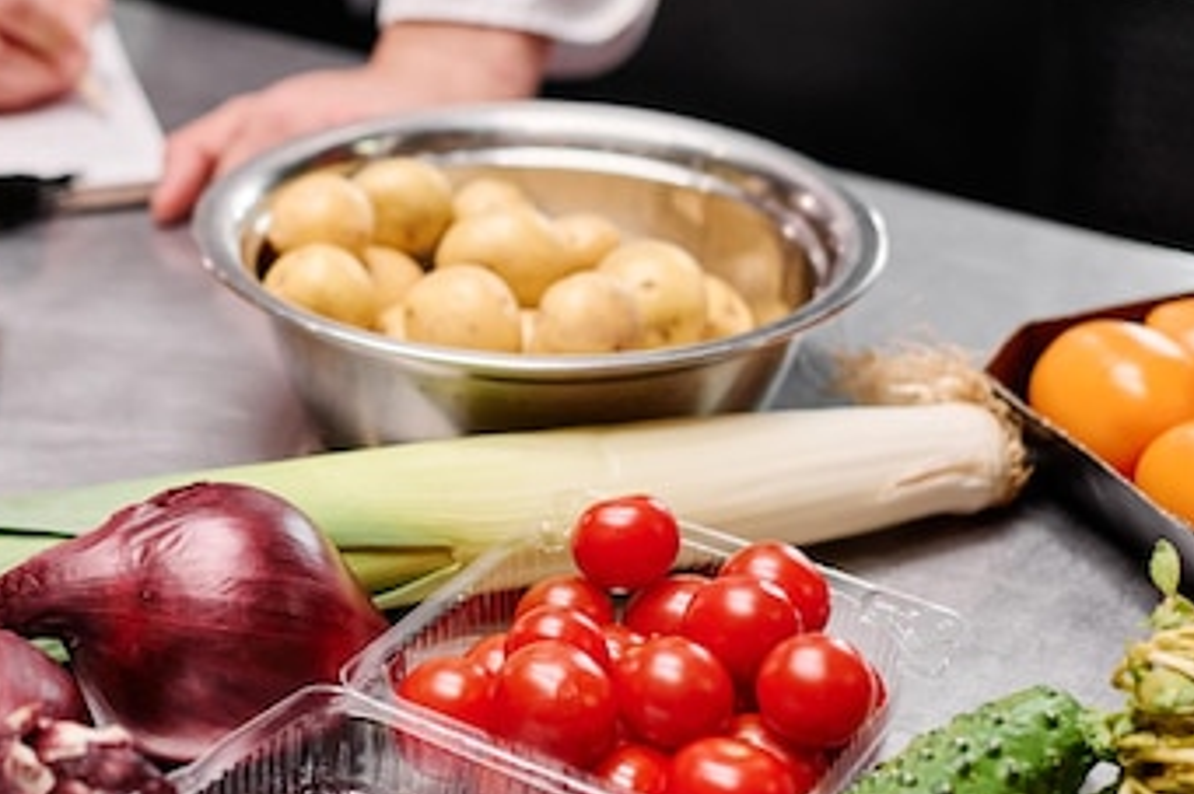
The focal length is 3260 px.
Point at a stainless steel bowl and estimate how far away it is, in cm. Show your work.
Location: (565, 173)
Endpoints: (236, 292), (880, 236)
Apparent span = √((880 − 236)² + (292 − 236)²) = 646 px
Actual span ≈ 20.9 cm
Distance from the camera = focal length × actual span / apparent span = 3260 × 20.9 / 646 = 105.5 cm
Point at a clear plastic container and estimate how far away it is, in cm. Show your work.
Location: (702, 554)
Endpoints: (379, 638), (947, 666)
Apparent span = √((947 − 379)² + (666 − 638)²) = 569 px
Actual span ≈ 15.3 cm
Distance from the camera = focal length × actual span / apparent span = 3260 × 15.3 / 569 = 87.7 cm
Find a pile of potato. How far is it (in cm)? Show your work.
Location: (484, 267)
Endpoints: (267, 225), (765, 316)
Apparent span = √((765 − 267)² + (316 − 225)²) = 506 px
Actual span ≈ 15.8 cm
Distance from the camera = focal length × actual span / apparent span = 3260 × 15.8 / 506 = 101.8 cm
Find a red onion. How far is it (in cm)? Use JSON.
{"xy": [187, 610], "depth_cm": 84.3}
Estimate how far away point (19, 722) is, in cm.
80.0
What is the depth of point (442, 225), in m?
1.062
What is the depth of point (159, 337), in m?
1.109
